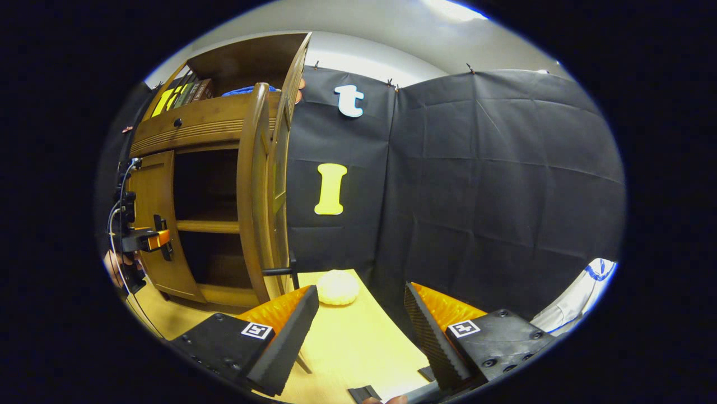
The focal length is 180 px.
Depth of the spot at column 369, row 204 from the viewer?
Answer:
120.8 cm
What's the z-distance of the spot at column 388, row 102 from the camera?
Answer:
111.4 cm
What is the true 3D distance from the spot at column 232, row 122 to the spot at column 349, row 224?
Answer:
97.8 cm
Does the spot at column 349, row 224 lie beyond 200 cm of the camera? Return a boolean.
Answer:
false
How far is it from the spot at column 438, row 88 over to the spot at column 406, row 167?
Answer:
64.2 cm
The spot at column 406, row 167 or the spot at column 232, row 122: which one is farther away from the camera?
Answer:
the spot at column 406, row 167
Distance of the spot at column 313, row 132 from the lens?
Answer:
94.8 cm
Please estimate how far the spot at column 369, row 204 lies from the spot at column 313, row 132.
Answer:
63.5 cm
